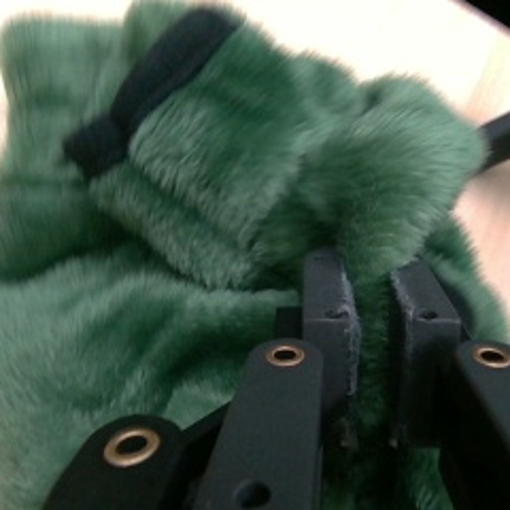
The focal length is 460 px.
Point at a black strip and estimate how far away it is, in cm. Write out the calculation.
Position in the image: (94, 145)
Edges: (130, 72), (162, 101)
Apparent size = √((162 - 130)² + (101 - 72)²) = 43 px
Physical size ≈ 1.0 cm
Distance from the camera = focal length × physical size / apparent size = 460 × 1.0 / 43 = 10.7 cm
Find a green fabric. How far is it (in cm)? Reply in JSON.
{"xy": [292, 160], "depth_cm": 10.9}
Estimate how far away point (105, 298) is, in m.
0.107
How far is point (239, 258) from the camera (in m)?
0.116
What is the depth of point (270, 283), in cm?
11.8
